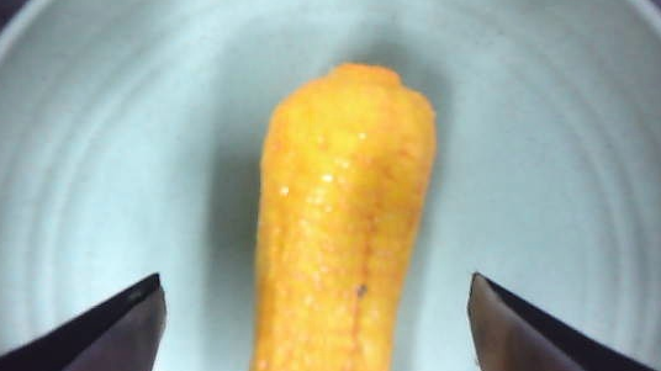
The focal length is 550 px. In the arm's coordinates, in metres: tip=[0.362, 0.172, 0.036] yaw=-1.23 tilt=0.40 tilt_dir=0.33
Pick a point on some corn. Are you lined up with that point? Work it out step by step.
Corn: at (339, 258)
Spot straight below the gripper: (317, 288)
Error right in the picture ≈ 0.004 m
Error up in the picture ≈ 0.009 m
Picture right, in the arm's axes = (cos(yaw), sin(yaw)) = (cos(-1.23), sin(-1.23)) = (0.334, -0.942)
Picture up, in the arm's axes = (-sin(yaw), cos(yaw)) = (0.942, 0.334)
Move = error right · picture right + error up · picture up = 0.004 · (0.334, -0.942) + 0.009 · (0.942, 0.334) = (0.010, -0.001) m
Goal = tip + move = (0.362, 0.172) + (0.010, -0.001) = (0.372, 0.171) m
Distance to move = √(0.010² + (-0.001)²) = 0.010 m
Lined up (within 0.02 m)? 0.010 < 0.02, so yes
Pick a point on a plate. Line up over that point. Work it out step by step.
Plate: at (63, 133)
Spot straight below the gripper: (317, 288)
Error right in the picture ≈ -0.065 m
Error up in the picture ≈ 0.037 m
Picture right, in the arm's axes = (cos(yaw), sin(yaw)) = (cos(-1.23), sin(-1.23)) = (0.334, -0.942)
Picture up, in the arm's axes = (-sin(yaw), cos(yaw)) = (0.942, 0.334)
Move = error right · picture right + error up · picture up = -0.065 · (0.334, -0.942) + 0.037 · (0.942, 0.334) = (0.013, 0.074) m
Goal = tip + move = (0.362, 0.172) + (0.013, 0.074) = (0.375, 0.246) m
Distance to move = √(0.013² + 0.074²) = 0.075 m
Lined up already (within 0.02 m)? 0.075 ≥ 0.02, so no
